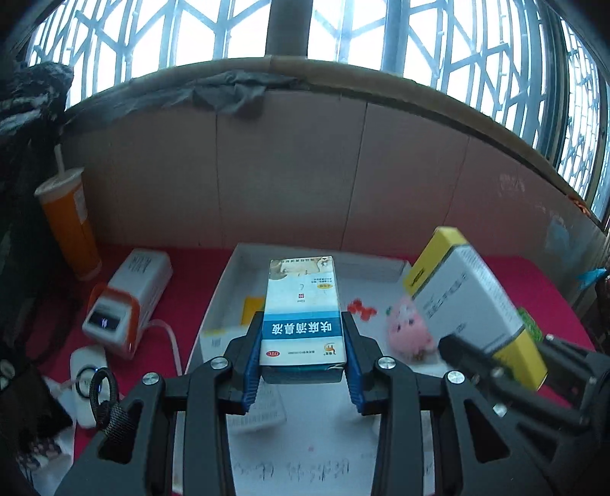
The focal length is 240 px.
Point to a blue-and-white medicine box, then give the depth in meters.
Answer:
(302, 312), 0.106 meters

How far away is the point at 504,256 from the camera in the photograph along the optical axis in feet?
1.498

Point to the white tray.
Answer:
(316, 255)

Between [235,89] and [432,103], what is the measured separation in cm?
30.6

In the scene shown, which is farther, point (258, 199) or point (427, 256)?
point (258, 199)

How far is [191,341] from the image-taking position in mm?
231

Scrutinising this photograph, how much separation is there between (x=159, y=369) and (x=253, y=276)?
0.586 feet

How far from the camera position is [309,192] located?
0.327m

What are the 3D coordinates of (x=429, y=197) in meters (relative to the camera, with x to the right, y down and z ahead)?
(0.212, -0.100, 0.346)

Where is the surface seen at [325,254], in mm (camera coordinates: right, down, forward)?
(31, -3, 327)

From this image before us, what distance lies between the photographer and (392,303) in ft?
1.009

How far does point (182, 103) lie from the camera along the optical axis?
8.87 inches

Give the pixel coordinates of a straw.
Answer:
[60, 160]

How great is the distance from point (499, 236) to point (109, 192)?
0.801 m

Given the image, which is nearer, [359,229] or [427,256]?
[427,256]

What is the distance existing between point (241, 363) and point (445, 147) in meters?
0.395

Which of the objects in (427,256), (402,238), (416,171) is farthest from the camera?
(402,238)

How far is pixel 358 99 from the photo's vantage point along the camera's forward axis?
26.1 centimetres

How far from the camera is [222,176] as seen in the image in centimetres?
30.0

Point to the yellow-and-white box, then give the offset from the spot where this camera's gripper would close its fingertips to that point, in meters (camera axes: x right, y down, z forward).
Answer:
(469, 298), offset (0.092, -0.012, -0.025)

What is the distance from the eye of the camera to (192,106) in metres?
0.233
